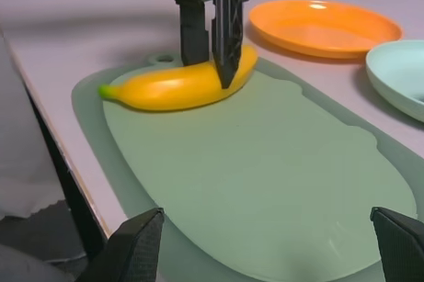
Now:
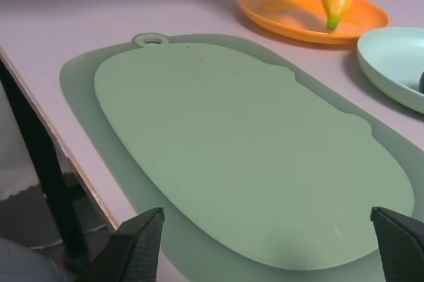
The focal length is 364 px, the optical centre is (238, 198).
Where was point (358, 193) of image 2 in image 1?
[360, 206]
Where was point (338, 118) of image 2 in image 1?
[343, 132]
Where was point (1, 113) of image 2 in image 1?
[30, 131]
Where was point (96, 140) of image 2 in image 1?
[102, 154]
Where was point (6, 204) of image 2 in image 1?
[35, 217]
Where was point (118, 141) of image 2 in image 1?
[123, 156]
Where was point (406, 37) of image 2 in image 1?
[418, 49]
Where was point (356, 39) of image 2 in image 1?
[366, 52]
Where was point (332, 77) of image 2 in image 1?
[340, 91]
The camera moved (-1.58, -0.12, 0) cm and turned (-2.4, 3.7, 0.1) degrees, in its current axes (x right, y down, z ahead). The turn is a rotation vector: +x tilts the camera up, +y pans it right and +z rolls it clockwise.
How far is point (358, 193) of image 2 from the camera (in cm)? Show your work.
Match in image 1: (360, 206)
Lens distortion: small
Corrected for the turn = (360, 206) rotated by (2.4, -3.7, -0.1) degrees = (334, 191)
Parallax in x = 334 - 358 = -24 px
Pixels from centre = 334 - 238 = 96 px
Depth = (focal length × move right - pixels from centre × move ahead) / parallax = (364 × (-1.58) - 96 × 0) / (-24) = (-575.12 - 0) / (-24) = -575.12 / (-24) = 24.0 cm
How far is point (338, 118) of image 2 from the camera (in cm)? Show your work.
Match in image 1: (343, 132)
Lens distortion: small
Corrected for the turn = (343, 132) rotated by (2.4, -3.7, -0.1) degrees = (319, 117)
Parallax in x = 319 - 338 = -19 px
Pixels from centre = 319 - 238 = 81 px
Depth = (focal length × move right - pixels from centre × move ahead) / parallax = (364 × (-1.58) - 81 × 0) / (-19) = (-575.12 - 0) / (-19) = -575.12 / (-19) = 30.3 cm
